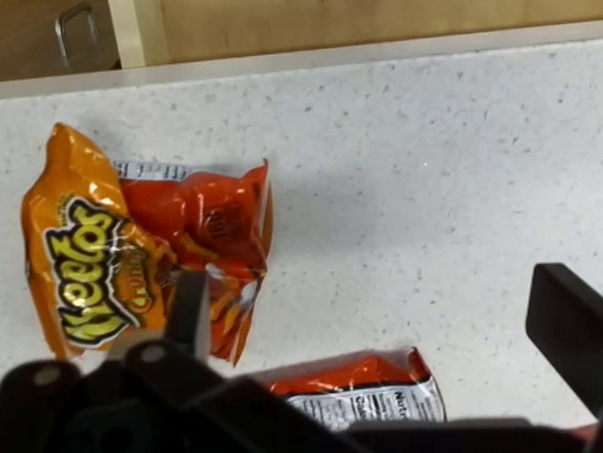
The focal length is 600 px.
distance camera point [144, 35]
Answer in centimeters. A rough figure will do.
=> around 31 cm
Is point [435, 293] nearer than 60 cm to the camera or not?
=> yes
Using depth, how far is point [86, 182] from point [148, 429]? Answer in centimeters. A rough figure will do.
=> around 14 cm
